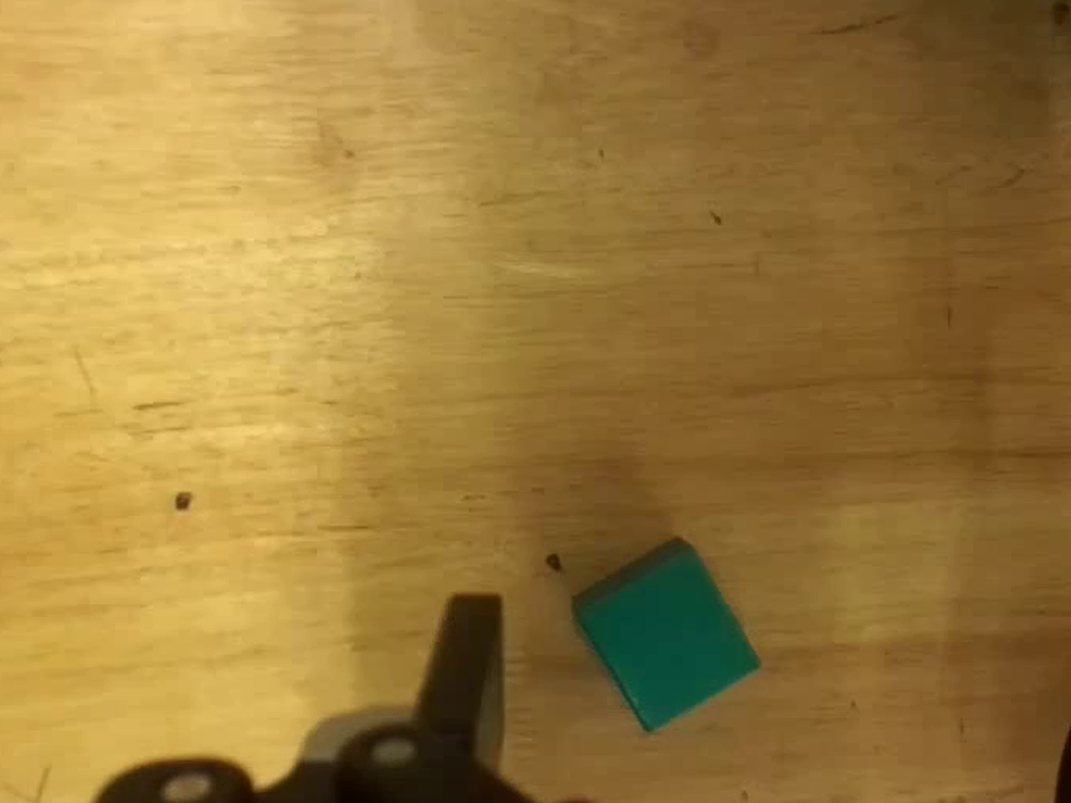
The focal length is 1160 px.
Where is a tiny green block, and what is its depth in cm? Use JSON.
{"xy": [661, 630], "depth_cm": 27.1}
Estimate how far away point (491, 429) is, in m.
0.289
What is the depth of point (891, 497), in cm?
29.9
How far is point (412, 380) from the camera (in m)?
0.286
